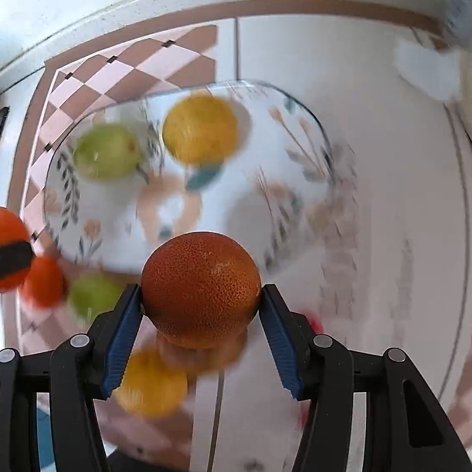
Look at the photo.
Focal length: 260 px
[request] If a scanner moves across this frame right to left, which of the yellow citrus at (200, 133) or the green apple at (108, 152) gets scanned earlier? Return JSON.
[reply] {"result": "the yellow citrus"}
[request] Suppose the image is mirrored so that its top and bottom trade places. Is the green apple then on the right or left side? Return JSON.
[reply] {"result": "left"}
